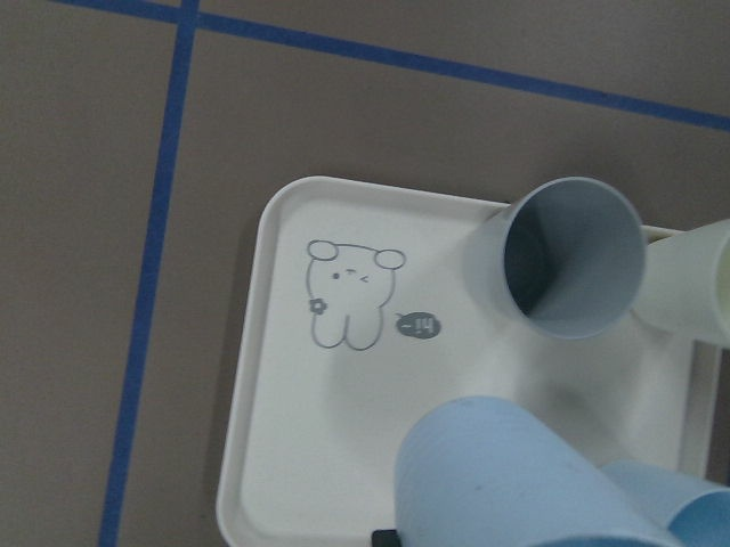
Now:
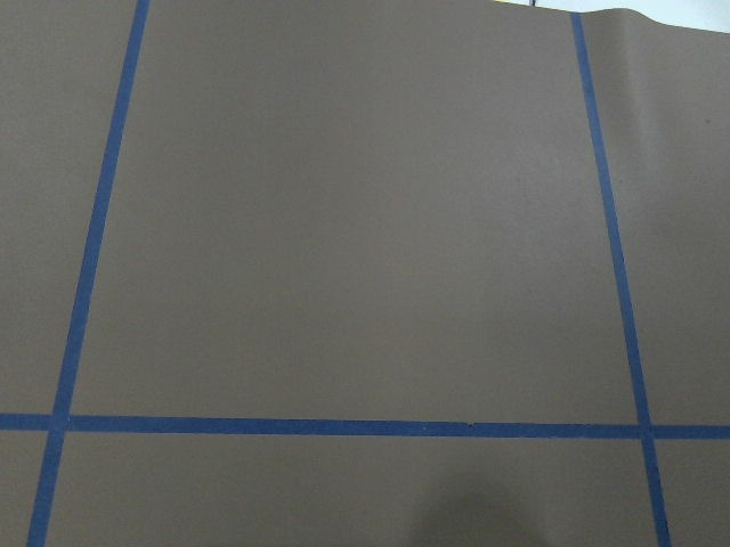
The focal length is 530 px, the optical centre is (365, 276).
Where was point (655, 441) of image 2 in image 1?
out of view
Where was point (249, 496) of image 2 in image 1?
[379, 124]
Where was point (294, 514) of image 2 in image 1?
[422, 149]
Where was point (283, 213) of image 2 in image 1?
out of view
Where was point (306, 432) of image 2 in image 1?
[439, 73]
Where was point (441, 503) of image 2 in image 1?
[564, 163]
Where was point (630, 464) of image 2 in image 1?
out of view
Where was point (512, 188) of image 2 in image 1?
out of view
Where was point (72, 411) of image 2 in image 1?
[200, 10]
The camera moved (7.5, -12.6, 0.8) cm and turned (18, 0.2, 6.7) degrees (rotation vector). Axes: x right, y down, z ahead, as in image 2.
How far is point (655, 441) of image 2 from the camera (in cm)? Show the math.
Same point in image 1: out of view, so can't triangulate
Depth by eye ≈ 38.4 cm
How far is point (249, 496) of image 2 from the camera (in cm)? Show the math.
Same point in image 1: (379, 124)
Lens distortion: small
Corrected for the turn = (379, 124) rotated by (-18, -0.2, -6.7) degrees = (369, 294)
Parallax in y = 294 − 496 = -202 px
Pixels from centre = 294 − 276 = 18 px
Depth = (focal length × move down − pixels from centre × move ahead) ÷ parallax = (530 × (-12.6) − 18 × 0.8) ÷ (-202) = (-6678 − 14.4) ÷ (-202) = -6692.4 ÷ (-202) = 33.1 cm
